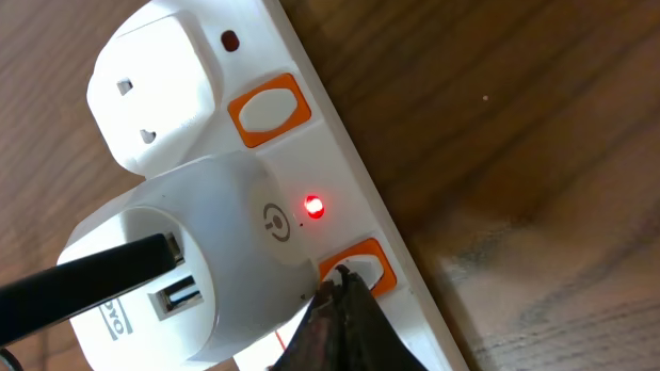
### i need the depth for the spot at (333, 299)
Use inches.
It's roughly 3.2 in from the lens.

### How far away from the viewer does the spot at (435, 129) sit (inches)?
I'd say 4.2 in.

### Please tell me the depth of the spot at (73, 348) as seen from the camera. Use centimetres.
About 18.5 cm from the camera.

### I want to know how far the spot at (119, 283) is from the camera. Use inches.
I'd estimate 2.4 in.

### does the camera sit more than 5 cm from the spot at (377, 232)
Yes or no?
yes

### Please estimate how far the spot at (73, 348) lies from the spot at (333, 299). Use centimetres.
Approximately 18.3 cm.

